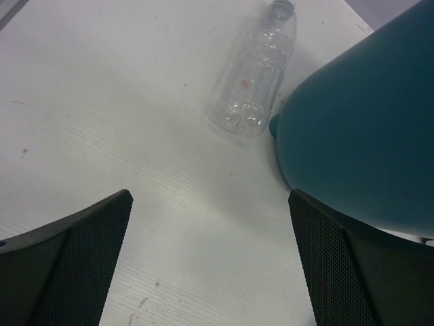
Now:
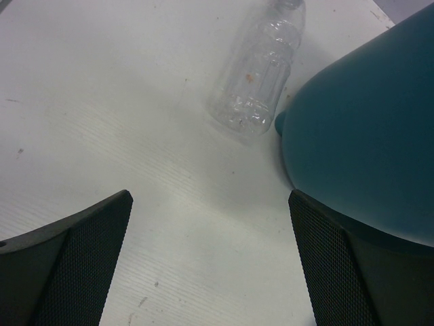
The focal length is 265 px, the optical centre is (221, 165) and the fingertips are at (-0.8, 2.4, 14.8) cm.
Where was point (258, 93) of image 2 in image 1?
[253, 97]
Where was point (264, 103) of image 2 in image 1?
[260, 105]
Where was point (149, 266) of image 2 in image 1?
[149, 266]
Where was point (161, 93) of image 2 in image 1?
[161, 97]
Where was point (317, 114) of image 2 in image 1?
[310, 114]
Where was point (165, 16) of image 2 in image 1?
[165, 26]
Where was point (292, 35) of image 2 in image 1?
[285, 44]
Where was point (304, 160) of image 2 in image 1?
[298, 159]
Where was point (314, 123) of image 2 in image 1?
[307, 122]
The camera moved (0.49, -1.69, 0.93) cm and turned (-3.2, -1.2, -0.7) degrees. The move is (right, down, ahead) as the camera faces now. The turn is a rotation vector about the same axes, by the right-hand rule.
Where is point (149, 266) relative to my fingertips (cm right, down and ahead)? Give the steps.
Same point in image 1: (149, 266)
Lens distortion: small
Without the rotation = (149, 266) rotated by (3.2, 1.2, 0.7) degrees = (155, 248)
Parallax in y = 248 - 266 = -18 px
Pixels from centre = 248 - 165 = 83 px
Depth = (focal length * move down - pixels from centre * move ahead) / parallax = (265 * (-1.69) - 83 * 0.93) / (-18) = (-447.85 - 77.19) / (-18) = -525.04 / (-18) = 29.2 cm
Right of the camera = (x - centre x) * depth / focal length = (149 - 221) * 29.2 / 265 = -7.9 cm
Down from the camera = (y - centre y) * depth / focal length = (266 - 165) * 29.2 / 265 = 11.1 cm
From the fingertips = (right, down, depth) - fingertips = (-7.9, 11.1, 29.2) - (-0.8, 2.4, 14.8) = (-7.1, 8.7, 14.4) cm
Would the fingertips close on that exact spot? no
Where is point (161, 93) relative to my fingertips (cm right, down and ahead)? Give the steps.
Same point in image 1: (161, 97)
Lens distortion: small
Without the rotation = (161, 97) rotated by (3.2, 1.2, 0.7) degrees = (167, 81)
Parallax in y = 81 - 93 = -12 px
Pixels from centre = 81 - 165 = -84 px
Depth = (focal length * move down - pixels from centre * move ahead) / parallax = (265 * (-1.69) - (-84) * 0.93) / (-12) = (-447.85 - (-78.12)) / (-12) = -369.73 / (-12) = 30.8 cm
Right of the camera = (x - centre x) * depth / focal length = (161 - 221) * 30.8 / 265 = -7.0 cm
Down from the camera = (y - centre y) * depth / focal length = (93 - 165) * 30.8 / 265 = -8.4 cm
From the fingertips = (right, down, depth) - fingertips = (-7.0, -8.4, 30.8) - (-0.8, 2.4, 14.8) = (-6.2, -10.8, 16.0) cm
Would the fingertips close on that exact spot? no
